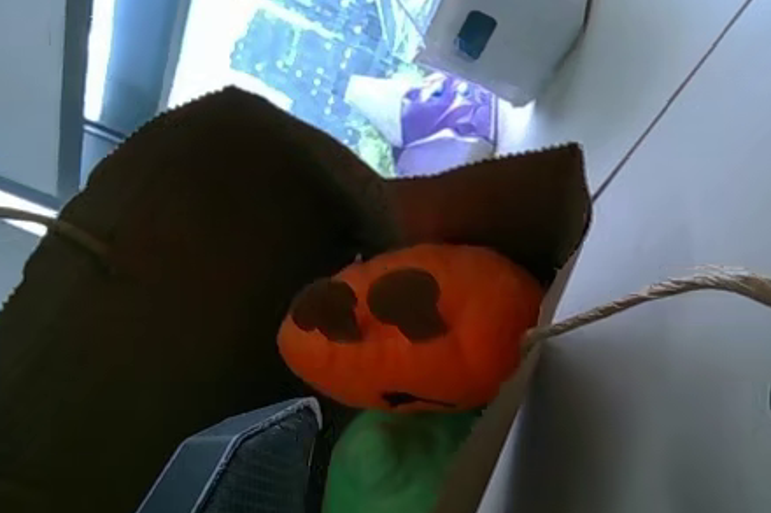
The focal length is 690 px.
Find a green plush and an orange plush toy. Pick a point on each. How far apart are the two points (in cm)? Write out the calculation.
Green plush: pixel (391, 457), depth: about 22.4 cm
Orange plush toy: pixel (416, 328), depth: about 20.4 cm
Offset in the image plane: about 4.2 cm
Depth offset = 22.4 - 20.4 = 2.0 cm
Straight-line distance = sqrt(offset in the image plane^2 + depth offset^2) = sqrt(4.2^2 + 2.0^2) = 4.7 cm
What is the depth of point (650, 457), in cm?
19.8
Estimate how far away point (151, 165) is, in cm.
23.4
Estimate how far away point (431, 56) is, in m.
0.486
